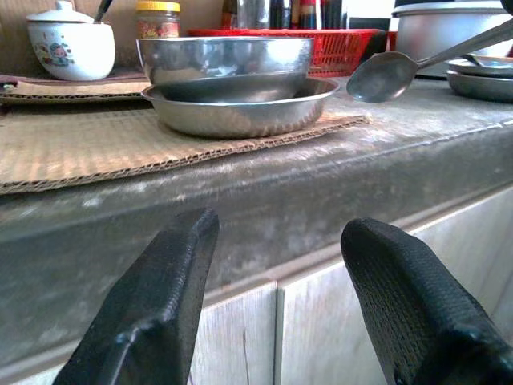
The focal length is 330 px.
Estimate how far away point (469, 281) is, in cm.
46.1
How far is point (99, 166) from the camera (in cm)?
18.7
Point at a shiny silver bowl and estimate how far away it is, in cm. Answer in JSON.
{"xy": [212, 119], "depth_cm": 22.3}
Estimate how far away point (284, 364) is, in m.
0.30
